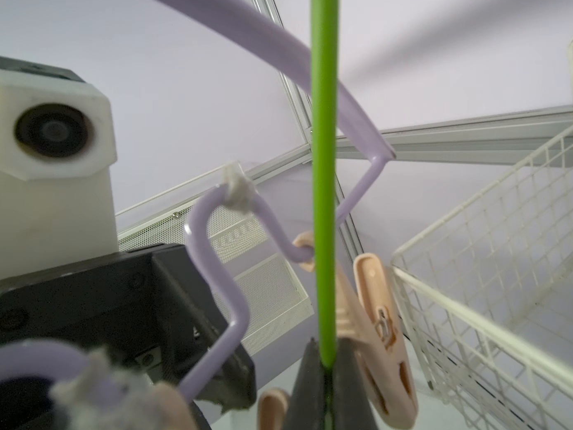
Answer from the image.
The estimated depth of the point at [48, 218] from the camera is 0.12m.
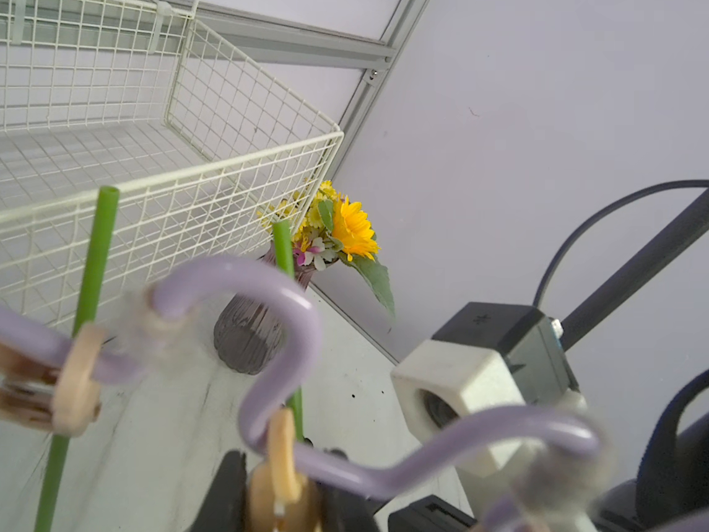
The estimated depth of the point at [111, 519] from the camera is 0.38m.
